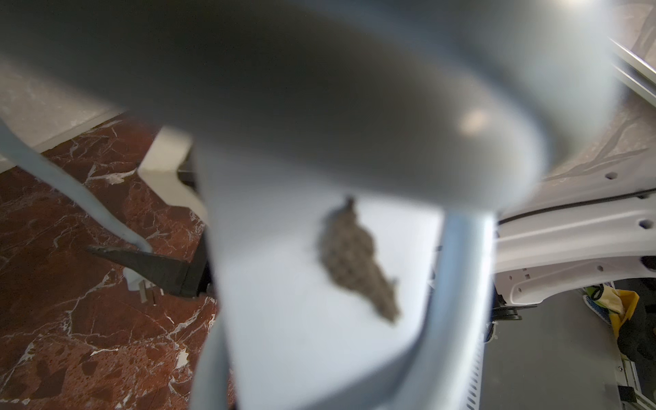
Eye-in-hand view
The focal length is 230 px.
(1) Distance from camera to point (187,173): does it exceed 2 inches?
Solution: yes
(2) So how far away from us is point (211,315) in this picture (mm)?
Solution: around 346 millimetres
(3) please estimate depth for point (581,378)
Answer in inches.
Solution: around 20.6 inches
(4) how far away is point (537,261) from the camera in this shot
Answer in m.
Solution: around 0.183 metres
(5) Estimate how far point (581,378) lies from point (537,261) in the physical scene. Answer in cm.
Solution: around 62.9 centimetres
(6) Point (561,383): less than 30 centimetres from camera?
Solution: no
